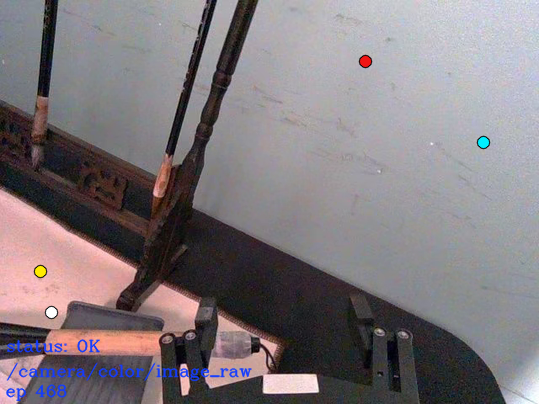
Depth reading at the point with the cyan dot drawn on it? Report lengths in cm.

Estimated at 35.9 cm.

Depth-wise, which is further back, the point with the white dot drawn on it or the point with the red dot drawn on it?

My answer is the point with the red dot drawn on it.

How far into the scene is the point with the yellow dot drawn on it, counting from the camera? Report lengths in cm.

The point with the yellow dot drawn on it sits about 28.8 cm away.

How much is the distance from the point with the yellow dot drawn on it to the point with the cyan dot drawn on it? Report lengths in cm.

About 45.8 cm apart.

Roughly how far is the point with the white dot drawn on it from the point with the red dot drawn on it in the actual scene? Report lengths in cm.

About 38.3 cm apart.

